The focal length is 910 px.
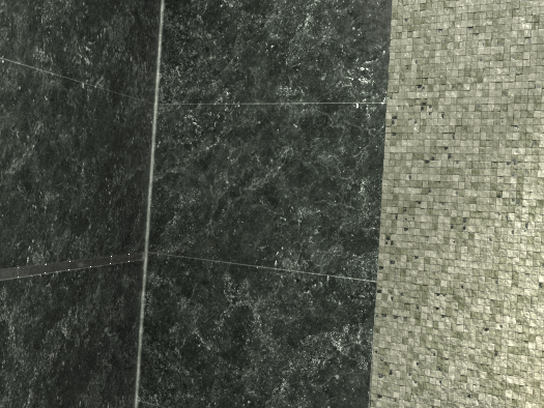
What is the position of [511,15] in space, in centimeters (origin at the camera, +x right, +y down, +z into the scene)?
(67, -53, 248)

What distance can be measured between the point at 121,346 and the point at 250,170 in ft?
2.58

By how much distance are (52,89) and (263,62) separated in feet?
2.41

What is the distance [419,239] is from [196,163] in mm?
973

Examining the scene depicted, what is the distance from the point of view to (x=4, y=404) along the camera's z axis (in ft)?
8.38

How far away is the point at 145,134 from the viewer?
11.0ft

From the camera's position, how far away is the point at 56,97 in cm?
271

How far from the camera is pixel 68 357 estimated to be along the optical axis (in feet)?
9.51

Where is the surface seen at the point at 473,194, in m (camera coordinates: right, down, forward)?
(0.57, -0.03, 2.54)

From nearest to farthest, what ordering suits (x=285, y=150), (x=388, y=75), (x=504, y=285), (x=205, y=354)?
(x=504, y=285) < (x=388, y=75) < (x=285, y=150) < (x=205, y=354)

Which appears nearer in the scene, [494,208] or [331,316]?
[494,208]

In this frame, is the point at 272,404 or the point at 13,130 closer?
the point at 13,130

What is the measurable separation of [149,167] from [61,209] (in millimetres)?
674

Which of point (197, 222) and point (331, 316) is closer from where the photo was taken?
point (331, 316)

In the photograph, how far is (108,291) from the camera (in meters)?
3.14

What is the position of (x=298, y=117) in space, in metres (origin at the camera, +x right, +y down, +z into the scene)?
(0.09, -0.28, 2.98)

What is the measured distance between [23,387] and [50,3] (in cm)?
108

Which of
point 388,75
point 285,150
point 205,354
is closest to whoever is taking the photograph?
point 388,75

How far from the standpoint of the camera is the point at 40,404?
2.75m

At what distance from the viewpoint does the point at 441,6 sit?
263cm

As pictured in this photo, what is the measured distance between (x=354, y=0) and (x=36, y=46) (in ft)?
3.16

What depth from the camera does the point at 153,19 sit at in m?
3.36

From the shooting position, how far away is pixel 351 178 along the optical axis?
2828 millimetres
